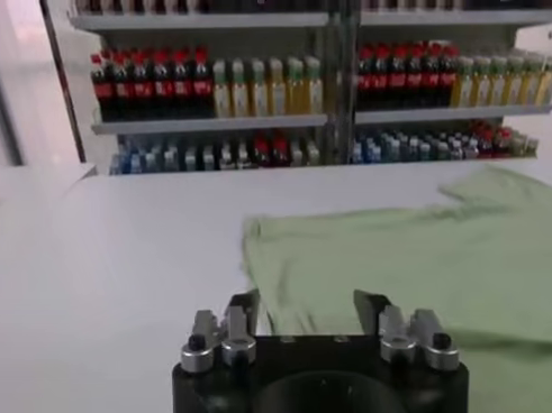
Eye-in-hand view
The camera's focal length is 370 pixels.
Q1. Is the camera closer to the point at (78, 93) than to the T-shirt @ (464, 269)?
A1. no

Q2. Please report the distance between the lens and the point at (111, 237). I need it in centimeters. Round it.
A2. 48 centimeters

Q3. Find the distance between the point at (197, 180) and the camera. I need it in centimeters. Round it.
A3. 66 centimeters

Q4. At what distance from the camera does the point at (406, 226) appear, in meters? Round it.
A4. 0.49 meters

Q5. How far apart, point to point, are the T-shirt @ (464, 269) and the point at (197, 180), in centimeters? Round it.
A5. 44 centimeters

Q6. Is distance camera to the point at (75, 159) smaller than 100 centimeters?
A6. no

